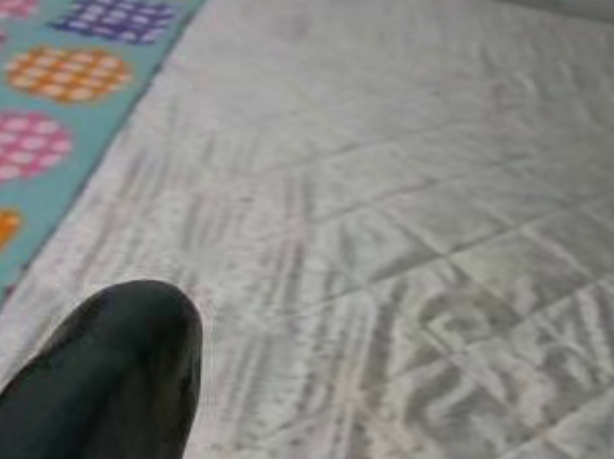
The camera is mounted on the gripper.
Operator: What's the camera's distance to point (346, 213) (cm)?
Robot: Roughly 71.9 centimetres from the viewpoint.
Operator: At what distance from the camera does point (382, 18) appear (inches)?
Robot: Depth: 45.1 inches.
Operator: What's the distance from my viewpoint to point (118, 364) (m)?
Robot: It's 0.079 metres away.
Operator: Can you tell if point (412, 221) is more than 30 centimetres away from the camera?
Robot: Yes.
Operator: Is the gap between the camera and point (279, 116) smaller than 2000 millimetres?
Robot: Yes.
